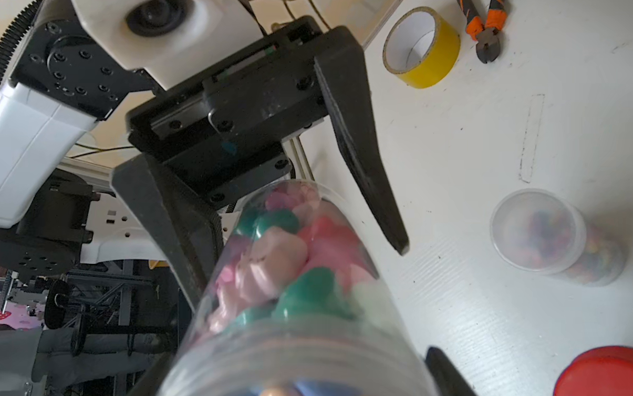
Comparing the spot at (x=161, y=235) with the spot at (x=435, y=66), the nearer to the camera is the spot at (x=161, y=235).
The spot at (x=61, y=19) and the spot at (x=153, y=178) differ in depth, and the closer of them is the spot at (x=153, y=178).
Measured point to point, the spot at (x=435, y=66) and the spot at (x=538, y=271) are 30 cm apart.
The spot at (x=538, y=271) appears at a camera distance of 25 cm.
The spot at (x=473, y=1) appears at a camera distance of 47 cm.
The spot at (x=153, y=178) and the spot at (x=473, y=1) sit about 49 cm from each other.
